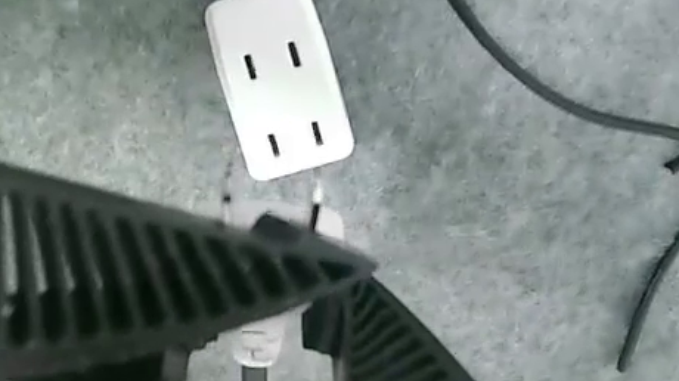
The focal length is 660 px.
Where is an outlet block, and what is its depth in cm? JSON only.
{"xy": [278, 99], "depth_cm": 17.6}
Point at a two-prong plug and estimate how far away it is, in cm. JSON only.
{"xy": [262, 337], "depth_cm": 11.9}
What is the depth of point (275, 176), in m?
0.183
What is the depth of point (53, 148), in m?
0.200
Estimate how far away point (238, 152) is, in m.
0.203
